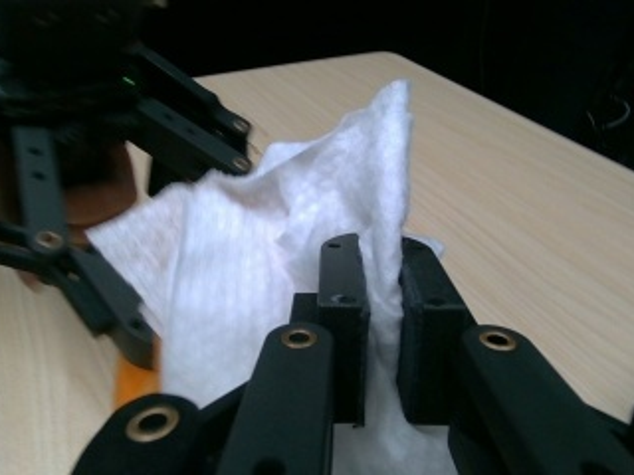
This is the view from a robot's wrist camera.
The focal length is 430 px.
Tell me how far into the scene the white wipe @ x=256, y=258 sits, measured from the camera. In cm, please. Return JSON.
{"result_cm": 12.5}
Seen from the camera, which is farther off, pixel x=599, y=26 or pixel x=141, y=74? Return JSON.
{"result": "pixel x=599, y=26"}
Pick the farther one: pixel x=633, y=121 or pixel x=325, y=246. Return JSON.
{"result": "pixel x=633, y=121"}
How much extra depth does pixel x=34, y=187 have over pixel x=343, y=291, in cm? Return JSON.
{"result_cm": 5.9}
